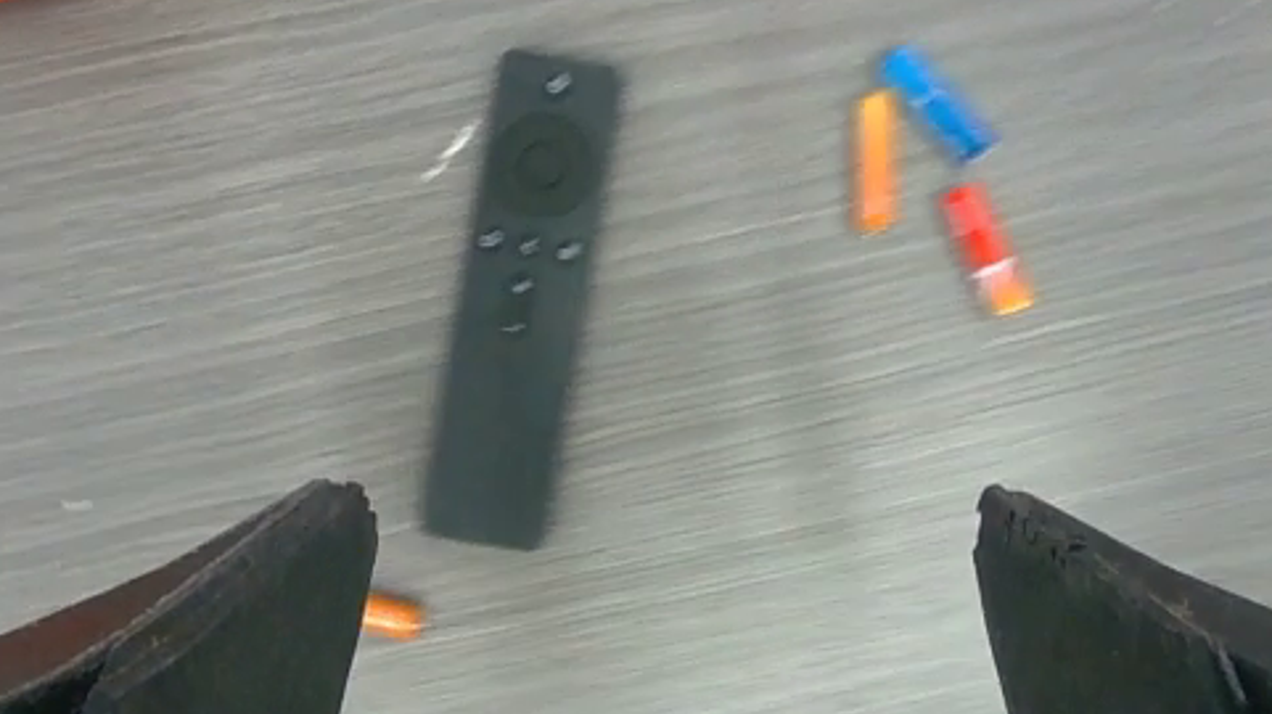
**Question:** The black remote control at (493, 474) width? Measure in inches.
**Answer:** Something like 1.5 inches.

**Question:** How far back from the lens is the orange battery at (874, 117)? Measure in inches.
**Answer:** It's about 12.5 inches away.

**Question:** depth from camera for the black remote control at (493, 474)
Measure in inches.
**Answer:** I'd estimate 12.2 inches.

